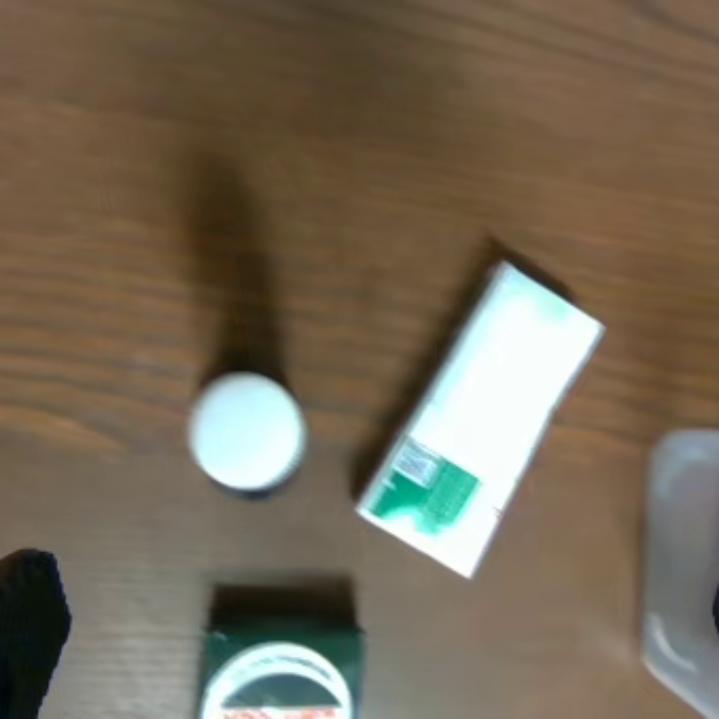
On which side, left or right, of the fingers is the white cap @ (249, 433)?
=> Left
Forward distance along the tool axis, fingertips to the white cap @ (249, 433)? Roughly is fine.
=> 8 cm
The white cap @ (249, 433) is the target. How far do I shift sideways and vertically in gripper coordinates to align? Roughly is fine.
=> Left: 3 cm, down: 3 cm
